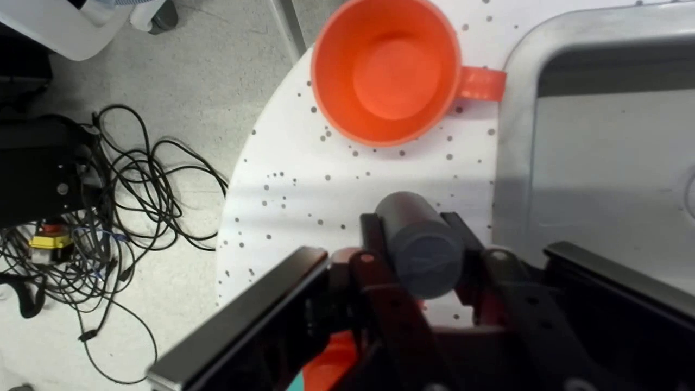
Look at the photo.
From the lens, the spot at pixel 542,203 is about 21.8cm away.
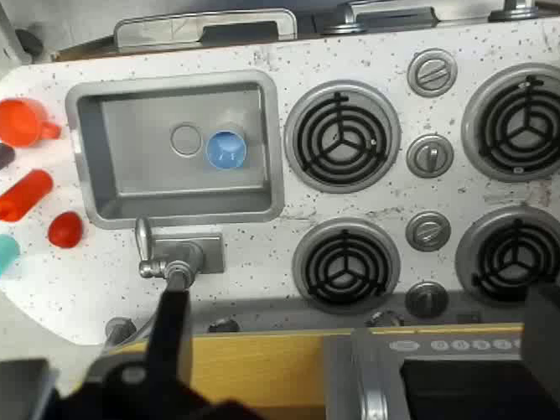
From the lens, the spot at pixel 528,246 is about 74.0cm away.
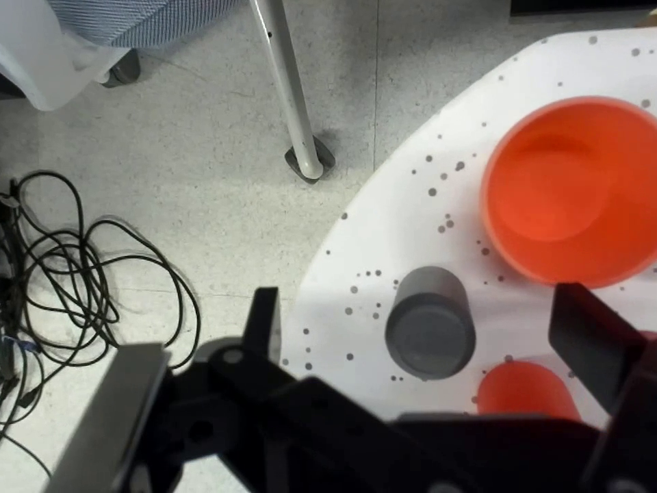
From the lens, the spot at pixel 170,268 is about 85.4cm away.
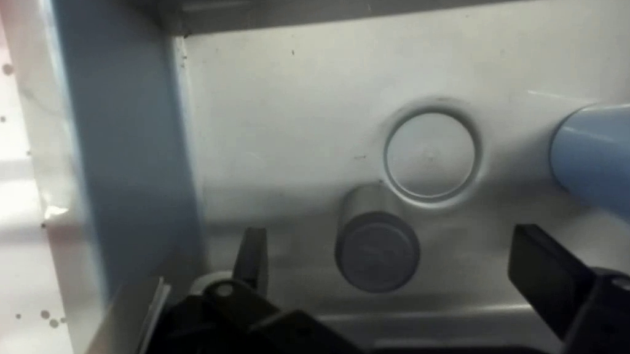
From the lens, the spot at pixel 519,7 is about 17.3cm away.
